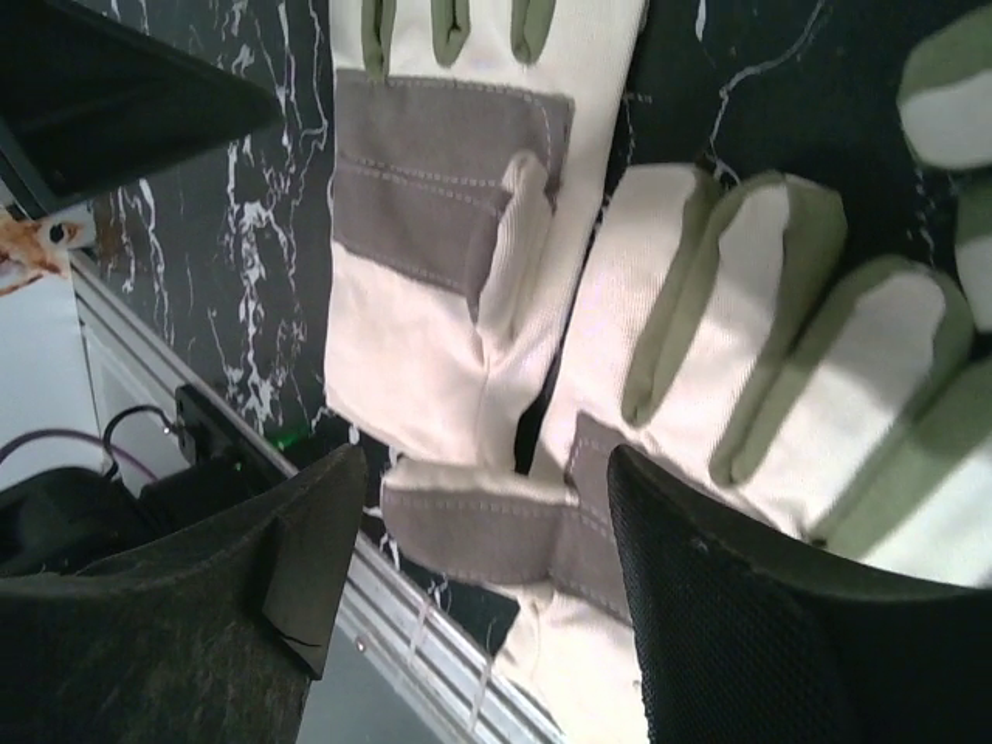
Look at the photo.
From the end effector fingertips to the glove seen at column 476, row 107 it is 5.1 inches.
